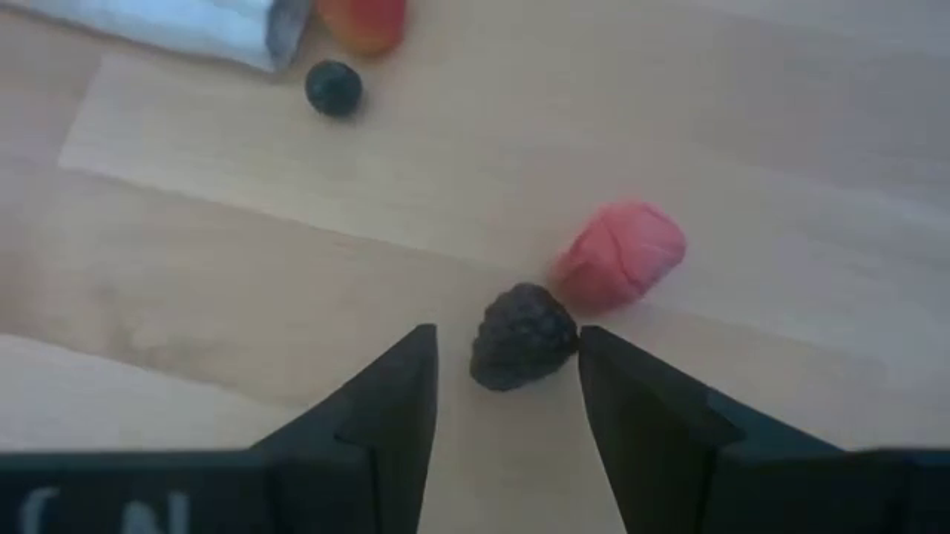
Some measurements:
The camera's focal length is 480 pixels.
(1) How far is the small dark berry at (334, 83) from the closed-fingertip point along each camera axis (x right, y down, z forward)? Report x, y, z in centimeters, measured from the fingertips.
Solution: [-4.8, -6.9, 2.5]
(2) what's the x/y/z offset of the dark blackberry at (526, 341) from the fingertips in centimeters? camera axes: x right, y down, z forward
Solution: [0.2, -0.1, 0.4]
